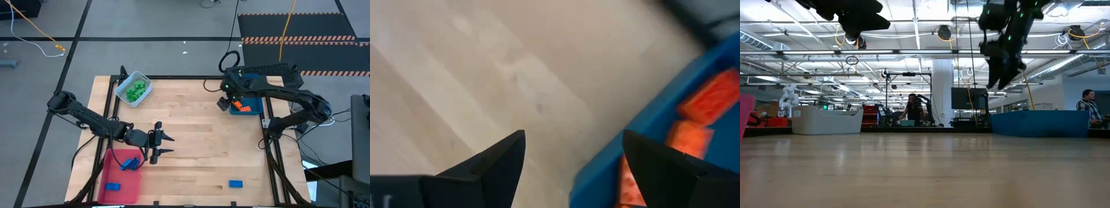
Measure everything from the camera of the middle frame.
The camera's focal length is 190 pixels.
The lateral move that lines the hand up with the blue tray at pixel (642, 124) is 69 millimeters to the right.
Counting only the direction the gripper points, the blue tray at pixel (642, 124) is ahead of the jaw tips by 60 millimeters.
